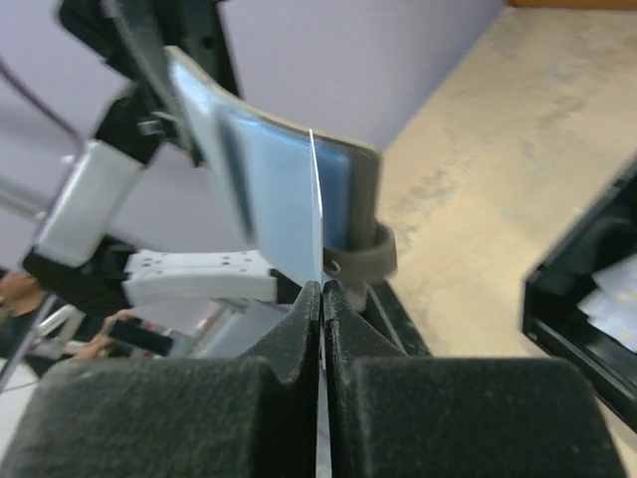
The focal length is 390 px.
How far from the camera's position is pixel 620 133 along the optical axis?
41.0cm

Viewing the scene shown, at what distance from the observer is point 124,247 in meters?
0.524

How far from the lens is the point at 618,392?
27.5 cm

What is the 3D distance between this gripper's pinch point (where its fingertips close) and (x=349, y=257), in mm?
37

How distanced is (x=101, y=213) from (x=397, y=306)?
15.38 inches

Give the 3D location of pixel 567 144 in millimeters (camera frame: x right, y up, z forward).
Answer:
(285, 117, 454)

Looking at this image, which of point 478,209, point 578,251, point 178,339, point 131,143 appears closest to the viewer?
point 578,251

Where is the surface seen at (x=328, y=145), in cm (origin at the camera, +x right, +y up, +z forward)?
(0.2, 3.9, 15.4)

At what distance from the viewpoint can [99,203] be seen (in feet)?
1.391

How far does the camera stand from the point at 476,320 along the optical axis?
1.452 ft

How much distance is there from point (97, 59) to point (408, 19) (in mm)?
512

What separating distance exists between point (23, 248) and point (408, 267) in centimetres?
88.5

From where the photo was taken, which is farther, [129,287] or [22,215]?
[22,215]

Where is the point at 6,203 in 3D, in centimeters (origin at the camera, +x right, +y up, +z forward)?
(-55.7, 7.1, 67.4)

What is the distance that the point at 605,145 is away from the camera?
417 mm

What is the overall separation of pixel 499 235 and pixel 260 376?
48.7 centimetres

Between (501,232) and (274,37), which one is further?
(274,37)

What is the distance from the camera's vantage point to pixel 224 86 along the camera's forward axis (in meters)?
0.283

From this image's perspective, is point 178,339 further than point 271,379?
Yes

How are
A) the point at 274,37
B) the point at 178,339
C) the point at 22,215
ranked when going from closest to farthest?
the point at 274,37
the point at 22,215
the point at 178,339

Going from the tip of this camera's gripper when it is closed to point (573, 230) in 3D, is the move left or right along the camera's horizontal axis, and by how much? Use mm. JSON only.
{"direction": "right", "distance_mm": 206}

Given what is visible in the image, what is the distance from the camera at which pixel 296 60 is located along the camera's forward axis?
2.189 ft

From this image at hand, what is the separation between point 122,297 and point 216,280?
0.389 feet

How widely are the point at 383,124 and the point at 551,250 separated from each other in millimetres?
507

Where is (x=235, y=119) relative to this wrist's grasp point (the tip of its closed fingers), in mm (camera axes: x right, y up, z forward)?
(-39, 72, 26)

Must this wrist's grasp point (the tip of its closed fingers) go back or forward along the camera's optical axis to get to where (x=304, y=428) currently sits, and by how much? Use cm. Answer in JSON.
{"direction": "back", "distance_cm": 9.0}

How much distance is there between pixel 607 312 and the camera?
0.324m
